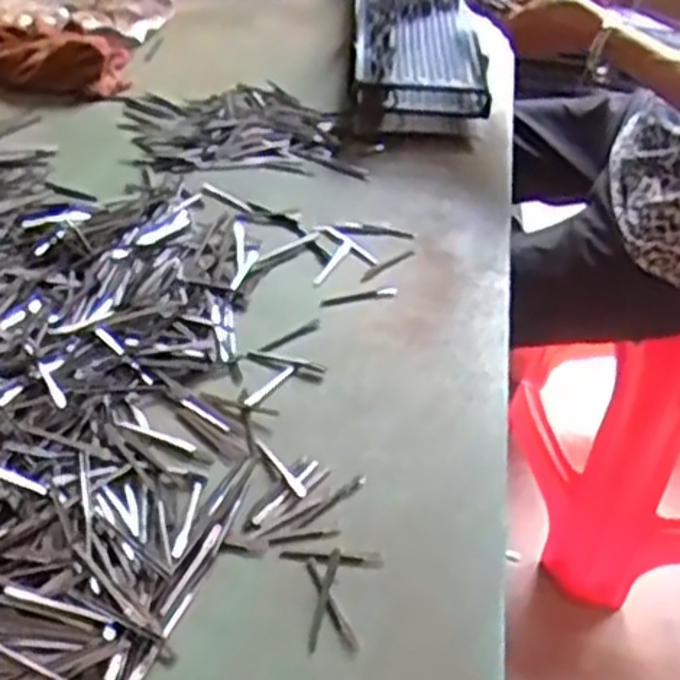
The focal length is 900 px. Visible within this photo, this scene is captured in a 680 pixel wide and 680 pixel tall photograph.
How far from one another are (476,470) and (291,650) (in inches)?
7.92

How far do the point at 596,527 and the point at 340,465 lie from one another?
2.475 ft

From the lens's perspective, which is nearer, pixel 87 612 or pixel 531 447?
pixel 87 612

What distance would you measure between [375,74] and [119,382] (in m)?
0.495

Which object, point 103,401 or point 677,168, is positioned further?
point 677,168

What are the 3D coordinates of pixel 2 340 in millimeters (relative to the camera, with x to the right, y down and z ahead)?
(-259, 1, 692)

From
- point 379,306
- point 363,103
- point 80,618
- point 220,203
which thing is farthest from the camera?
point 363,103

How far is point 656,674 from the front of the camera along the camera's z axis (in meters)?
1.190

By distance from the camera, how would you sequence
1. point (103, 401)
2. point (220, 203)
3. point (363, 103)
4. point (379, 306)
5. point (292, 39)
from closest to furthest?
point (103, 401), point (379, 306), point (220, 203), point (363, 103), point (292, 39)

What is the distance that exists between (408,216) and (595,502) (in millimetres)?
583

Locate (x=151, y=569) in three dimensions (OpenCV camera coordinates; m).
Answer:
(-0.117, 0.142, 0.561)

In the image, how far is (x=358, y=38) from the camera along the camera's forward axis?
3.557 feet

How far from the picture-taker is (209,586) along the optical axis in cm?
55.7

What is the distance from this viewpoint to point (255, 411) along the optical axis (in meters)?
0.677

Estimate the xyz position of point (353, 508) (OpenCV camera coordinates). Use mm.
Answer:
(9, 114, 613)

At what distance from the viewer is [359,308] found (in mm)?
787

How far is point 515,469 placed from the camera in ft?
4.599

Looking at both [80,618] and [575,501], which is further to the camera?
[575,501]

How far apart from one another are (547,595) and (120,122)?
0.842 metres

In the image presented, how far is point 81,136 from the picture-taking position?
1.007m

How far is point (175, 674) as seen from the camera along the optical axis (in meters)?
0.514

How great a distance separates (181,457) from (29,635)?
16.1cm

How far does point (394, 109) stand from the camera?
1012 mm
